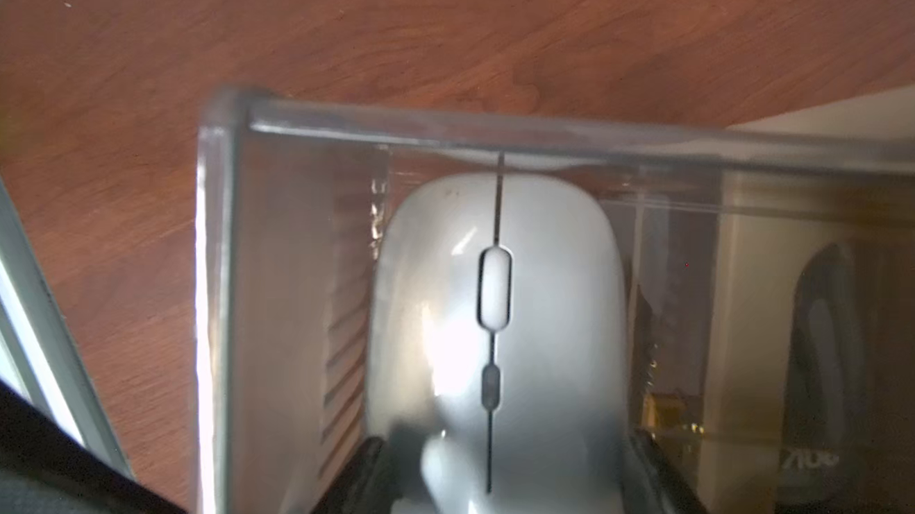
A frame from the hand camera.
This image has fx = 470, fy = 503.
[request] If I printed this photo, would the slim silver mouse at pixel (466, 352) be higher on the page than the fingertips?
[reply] yes
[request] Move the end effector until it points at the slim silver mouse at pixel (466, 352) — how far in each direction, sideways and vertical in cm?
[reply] left by 1.0 cm and up by 2.4 cm
